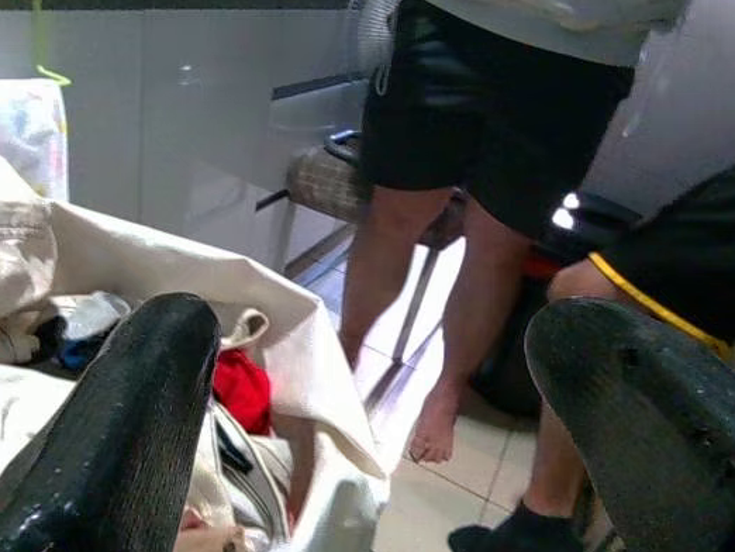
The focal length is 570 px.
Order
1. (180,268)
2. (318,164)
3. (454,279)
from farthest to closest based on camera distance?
1. (318,164)
2. (454,279)
3. (180,268)

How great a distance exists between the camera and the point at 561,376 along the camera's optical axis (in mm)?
96

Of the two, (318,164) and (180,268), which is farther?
(318,164)

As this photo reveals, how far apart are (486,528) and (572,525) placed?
0.144 m

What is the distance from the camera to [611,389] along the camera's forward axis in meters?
0.082

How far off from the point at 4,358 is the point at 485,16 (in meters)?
0.684

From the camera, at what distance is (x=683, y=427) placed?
6.9 centimetres

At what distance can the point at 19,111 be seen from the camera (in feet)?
1.822

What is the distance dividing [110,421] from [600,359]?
66 millimetres

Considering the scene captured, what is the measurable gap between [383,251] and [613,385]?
995 mm

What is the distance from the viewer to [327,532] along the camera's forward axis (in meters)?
0.295

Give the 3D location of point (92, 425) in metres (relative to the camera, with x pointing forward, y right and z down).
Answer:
(0.060, -0.030, 0.016)

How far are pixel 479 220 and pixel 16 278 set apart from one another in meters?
0.730

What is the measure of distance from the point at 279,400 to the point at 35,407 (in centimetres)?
17.9

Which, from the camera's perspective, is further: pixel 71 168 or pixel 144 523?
pixel 71 168

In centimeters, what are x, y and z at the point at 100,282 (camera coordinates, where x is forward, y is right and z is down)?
(49.2, -23.7, 0.6)

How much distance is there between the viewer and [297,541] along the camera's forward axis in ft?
0.891

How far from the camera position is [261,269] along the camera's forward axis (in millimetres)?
476

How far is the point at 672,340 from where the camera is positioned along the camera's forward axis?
0.077 m

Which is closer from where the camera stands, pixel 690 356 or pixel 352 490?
pixel 690 356

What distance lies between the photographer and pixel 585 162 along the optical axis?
86.6cm

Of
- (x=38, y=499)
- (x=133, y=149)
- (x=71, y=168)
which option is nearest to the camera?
(x=38, y=499)

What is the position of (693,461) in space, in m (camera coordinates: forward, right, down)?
(0.067, 0.037, 0.021)
